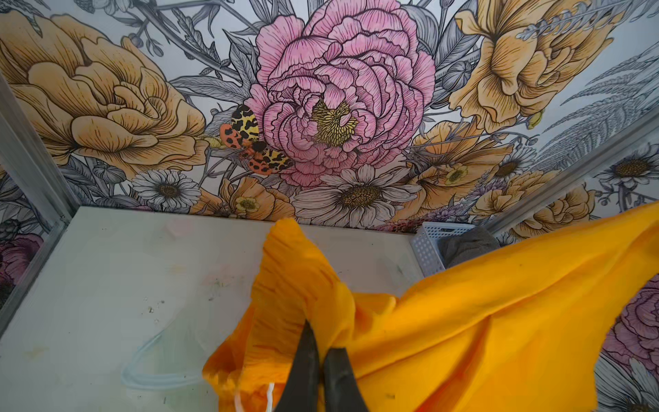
the spot at pixel (476, 172) depth estimate	609 millimeters
distant one of the spot at pixel (586, 145), the spot at pixel (199, 354)	The spot at pixel (586, 145)
deeper of the spot at pixel (410, 46) and the spot at pixel (238, 140)	The spot at pixel (238, 140)
viewer distance to the spot at pixel (415, 55)	374 millimeters
depth to the spot at pixel (48, 348)	349 millimeters
Euclidean distance the spot at pixel (48, 348) to the spot at pixel (586, 145)	1168 millimeters
the spot at pixel (415, 55) / the spot at pixel (199, 354) distance	598 millimeters
